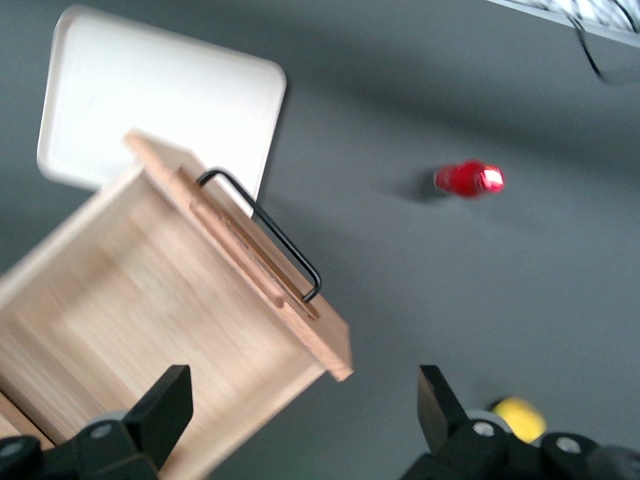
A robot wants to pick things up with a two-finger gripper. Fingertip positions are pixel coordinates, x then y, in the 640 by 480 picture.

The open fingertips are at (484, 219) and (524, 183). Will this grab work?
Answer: No

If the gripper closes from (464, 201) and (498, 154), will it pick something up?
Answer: Yes

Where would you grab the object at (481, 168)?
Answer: [[466, 160], [493, 202]]

